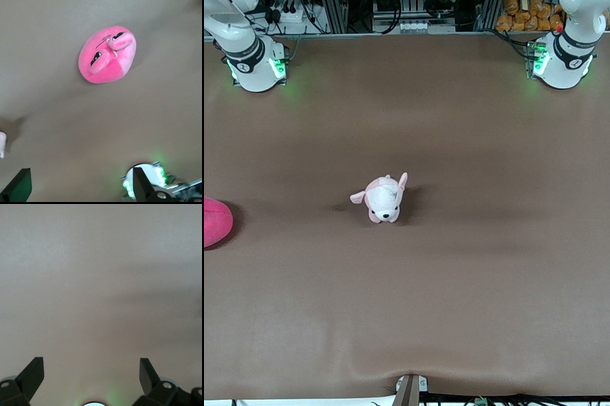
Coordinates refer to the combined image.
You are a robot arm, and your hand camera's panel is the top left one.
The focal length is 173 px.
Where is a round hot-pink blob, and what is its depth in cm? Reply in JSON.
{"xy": [107, 55], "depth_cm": 41.5}
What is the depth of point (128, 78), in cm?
62.4
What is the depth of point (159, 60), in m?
0.60
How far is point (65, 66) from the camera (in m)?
0.60
